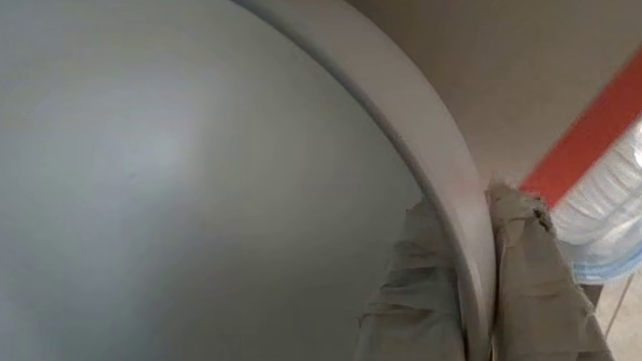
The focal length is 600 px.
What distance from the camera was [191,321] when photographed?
0.213m

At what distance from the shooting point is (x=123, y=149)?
0.688ft

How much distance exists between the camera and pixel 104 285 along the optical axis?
0.702ft

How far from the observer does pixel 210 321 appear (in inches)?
8.32

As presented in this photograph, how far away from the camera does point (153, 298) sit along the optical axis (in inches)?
8.48

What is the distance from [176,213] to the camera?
0.215 meters

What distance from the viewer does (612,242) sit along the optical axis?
307 mm
